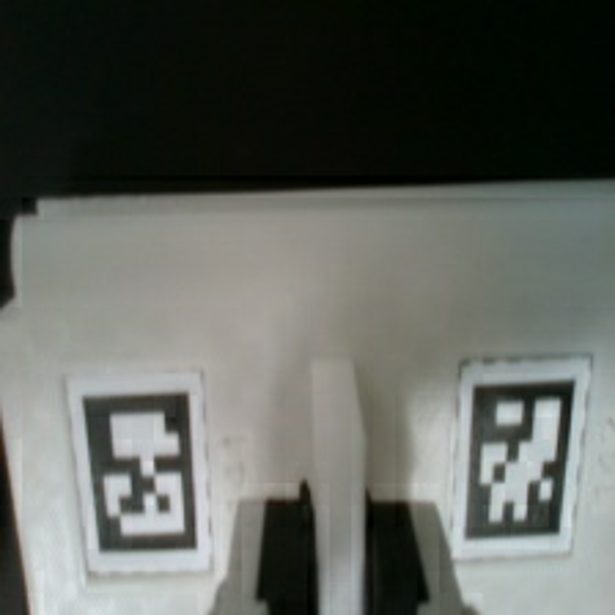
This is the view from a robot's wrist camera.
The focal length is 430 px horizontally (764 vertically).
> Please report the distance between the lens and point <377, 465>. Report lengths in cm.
Roughly 10.8 cm from the viewpoint.
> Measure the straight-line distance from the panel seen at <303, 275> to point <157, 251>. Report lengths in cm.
Estimated: 3.3 cm.
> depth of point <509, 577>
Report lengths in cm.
It's 11.3 cm away.
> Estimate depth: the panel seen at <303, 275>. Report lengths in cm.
Approximately 10.0 cm.
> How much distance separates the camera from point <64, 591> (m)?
It's roughly 0.114 m from the lens.
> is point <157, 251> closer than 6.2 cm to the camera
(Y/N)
N
